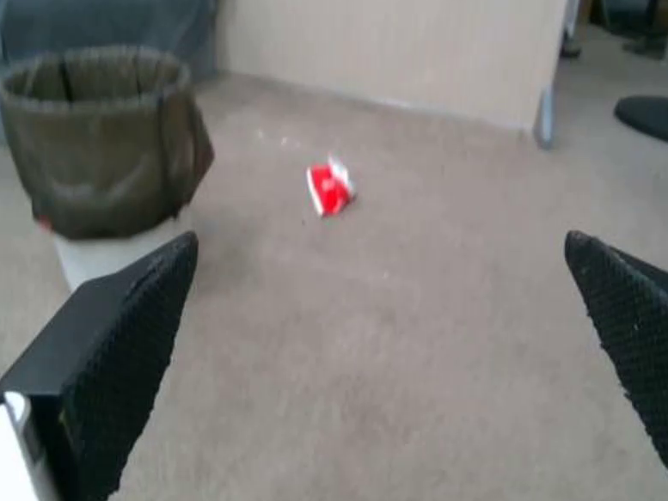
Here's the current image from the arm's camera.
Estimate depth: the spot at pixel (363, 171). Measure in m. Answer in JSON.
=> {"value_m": 1.102}
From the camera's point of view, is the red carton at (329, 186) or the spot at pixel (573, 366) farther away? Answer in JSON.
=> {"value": "red carton at (329, 186)"}
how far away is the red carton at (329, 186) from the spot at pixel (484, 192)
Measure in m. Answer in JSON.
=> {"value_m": 0.395}
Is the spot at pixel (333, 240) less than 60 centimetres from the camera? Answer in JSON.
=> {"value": false}
